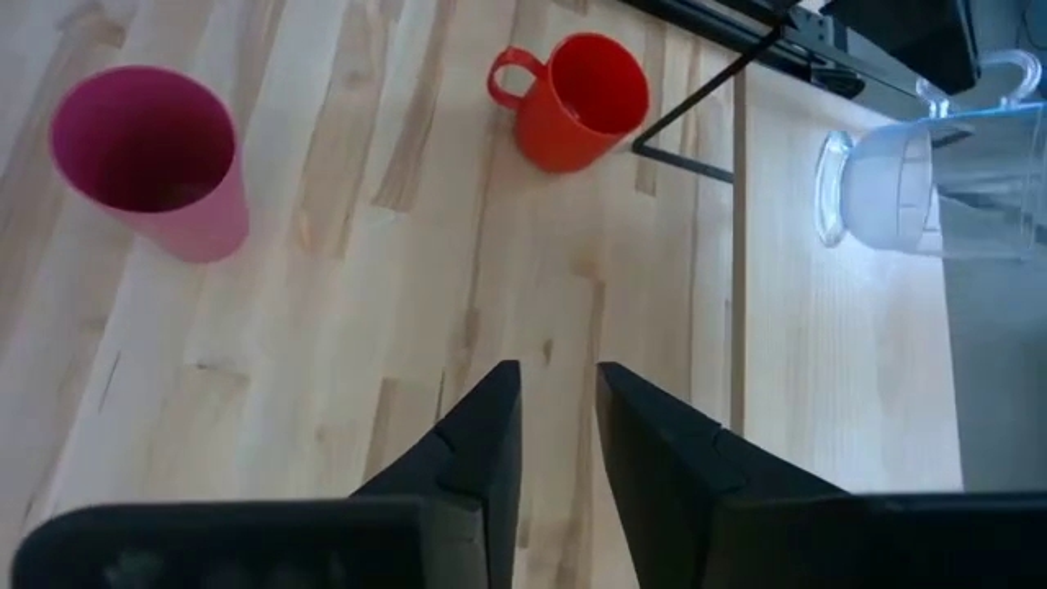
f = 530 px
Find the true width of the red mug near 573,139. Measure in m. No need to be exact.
0.11
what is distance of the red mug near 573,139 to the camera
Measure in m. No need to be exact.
0.41
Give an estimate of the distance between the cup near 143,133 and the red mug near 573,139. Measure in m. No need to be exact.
0.28
